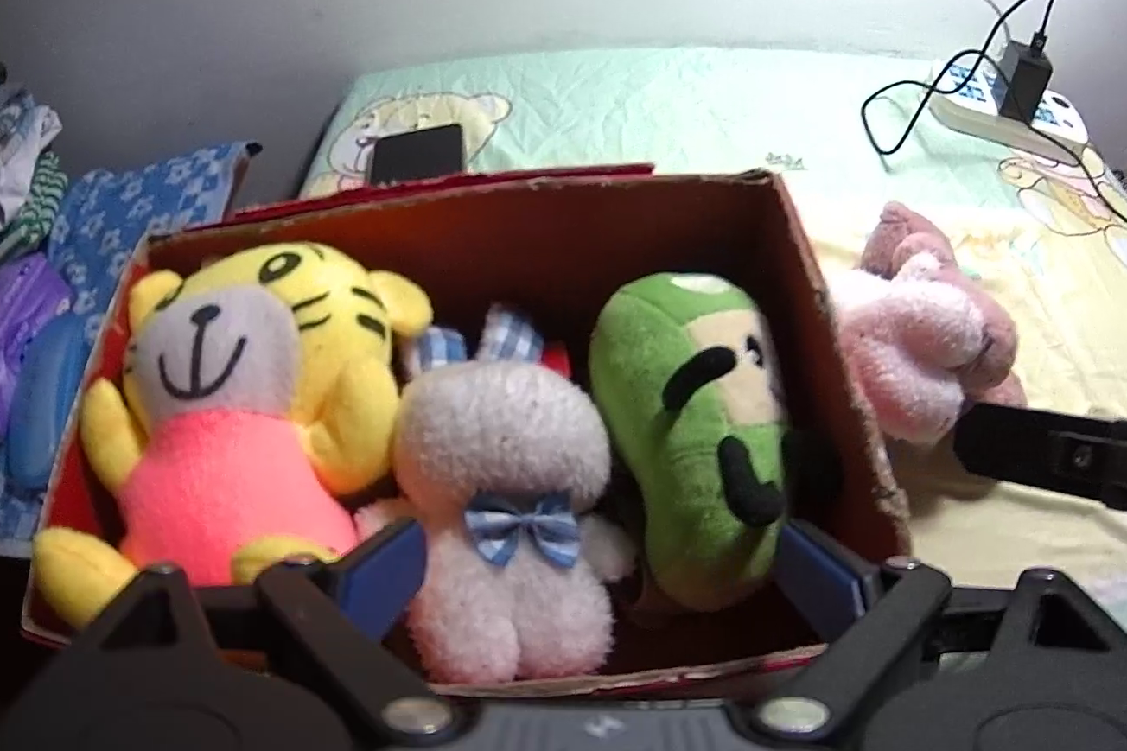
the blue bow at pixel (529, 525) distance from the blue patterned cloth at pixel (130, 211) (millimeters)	551
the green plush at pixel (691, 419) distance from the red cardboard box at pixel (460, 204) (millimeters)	127
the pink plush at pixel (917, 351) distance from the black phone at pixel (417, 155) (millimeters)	377
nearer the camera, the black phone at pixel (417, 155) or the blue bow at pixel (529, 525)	blue bow
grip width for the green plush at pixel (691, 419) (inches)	2.4
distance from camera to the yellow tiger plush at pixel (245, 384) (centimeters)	19.4
